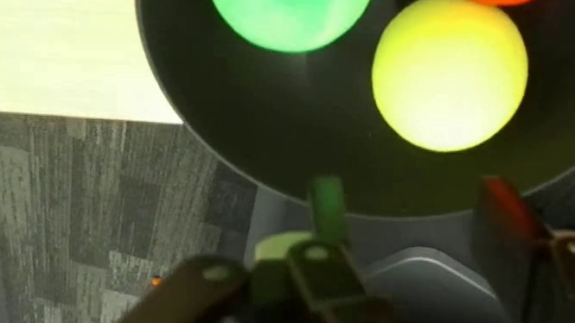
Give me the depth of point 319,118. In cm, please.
28 cm
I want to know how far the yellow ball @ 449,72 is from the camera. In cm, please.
22 cm
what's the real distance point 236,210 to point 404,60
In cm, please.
125 cm
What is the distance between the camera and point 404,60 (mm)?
231 mm
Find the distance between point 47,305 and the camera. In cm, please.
192 cm
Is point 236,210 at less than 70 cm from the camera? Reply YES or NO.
NO
